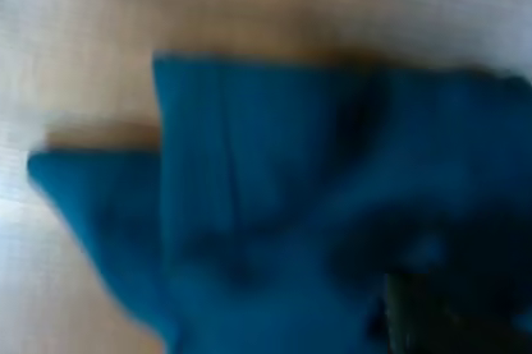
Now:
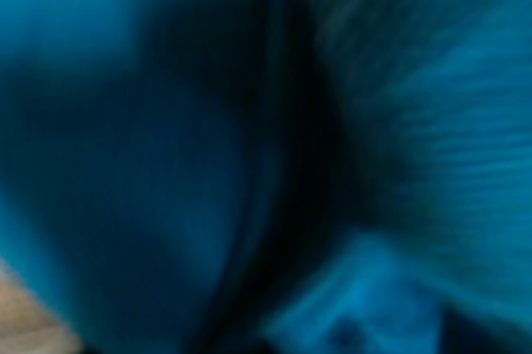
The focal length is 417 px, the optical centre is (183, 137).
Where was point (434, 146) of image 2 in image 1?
[292, 281]
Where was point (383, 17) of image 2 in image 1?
[277, 215]
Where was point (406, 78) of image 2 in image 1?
[283, 246]
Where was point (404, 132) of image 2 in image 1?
[282, 269]
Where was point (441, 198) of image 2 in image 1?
[295, 306]
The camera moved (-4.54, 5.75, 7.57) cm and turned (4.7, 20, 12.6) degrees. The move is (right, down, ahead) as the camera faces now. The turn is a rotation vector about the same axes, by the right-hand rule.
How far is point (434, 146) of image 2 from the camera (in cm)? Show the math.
Match in image 1: (292, 281)
Lens distortion: small
With the camera's turn undone = (292, 281) rotated by (-4.7, -20, -12.6) degrees = (178, 302)
Disparity in x = 178 - 434 = -256 px
Pixels from centre = 178 - 183 = -5 px
Depth = (focal length * move right - pixels from centre * move ahead) / disparity = (417 * (-4.54) - (-5) * 7.57) / (-256) = (-1893.18 - (-37.85)) / (-256) = -1855.33 / (-256) = 7.2 cm
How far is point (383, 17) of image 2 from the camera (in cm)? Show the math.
Match in image 1: (277, 215)
Lens distortion: small
With the camera's turn undone = (277, 215) rotated by (-4.7, -20, -12.6) degrees = (150, 242)
Disparity in x = 150 - 383 = -233 px
Pixels from centre = 150 - 183 = -33 px
Depth = (focal length * move right - pixels from centre * move ahead) / disparity = (417 * (-4.54) - (-33) * 7.57) / (-233) = (-1893.18 - (-249.81)) / (-233) = -1643.37 / (-233) = 7.1 cm
